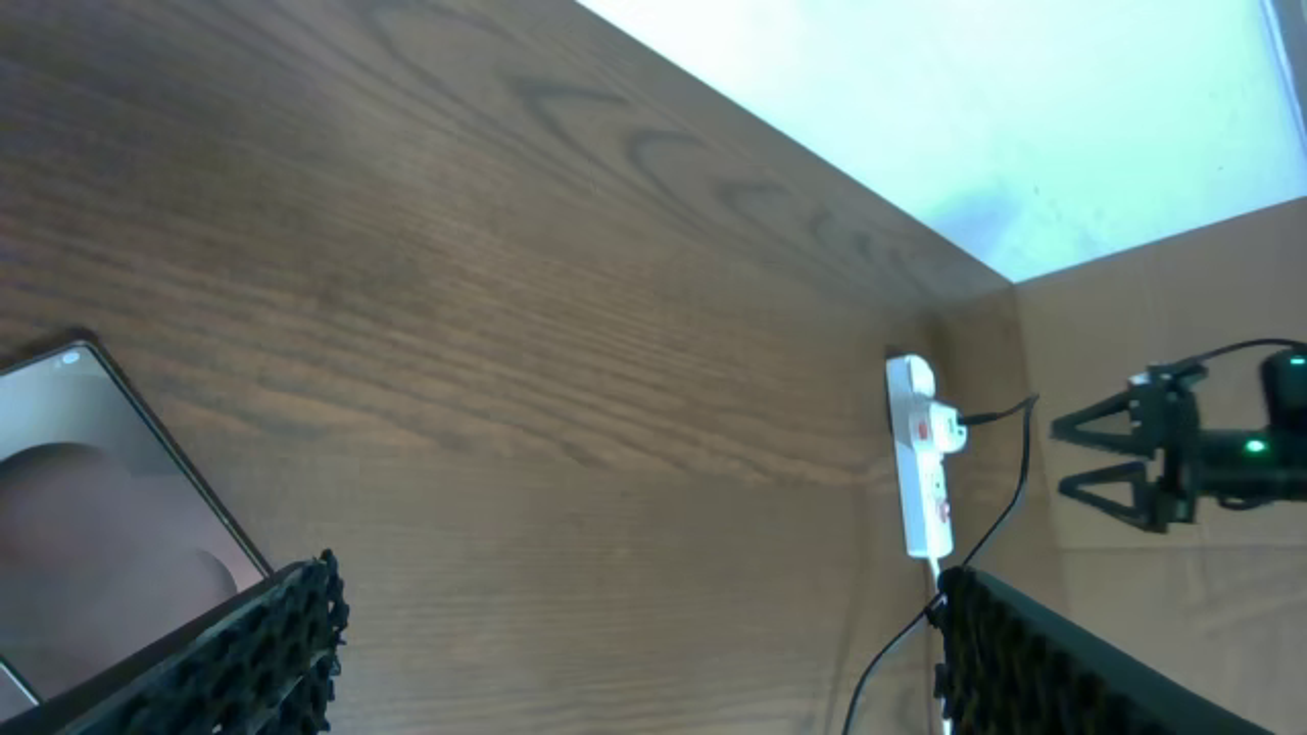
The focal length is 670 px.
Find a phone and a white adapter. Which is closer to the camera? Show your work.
Phone: at (129, 554), depth: about 25.4 cm
White adapter: at (928, 429), depth: about 65.0 cm
Compare the depths: 25.4 < 65.0
Closer to the camera: phone
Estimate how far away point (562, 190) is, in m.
0.45
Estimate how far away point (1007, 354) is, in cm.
97.2
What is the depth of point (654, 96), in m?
0.54
